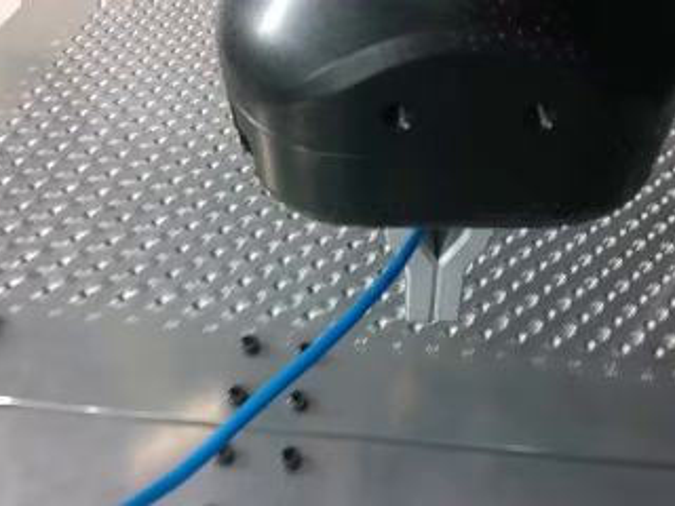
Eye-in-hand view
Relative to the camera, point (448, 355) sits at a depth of 34.3 cm.
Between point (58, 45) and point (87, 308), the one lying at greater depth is point (58, 45).
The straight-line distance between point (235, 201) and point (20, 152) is 14.6 cm.
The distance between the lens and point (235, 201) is 42.1 cm.
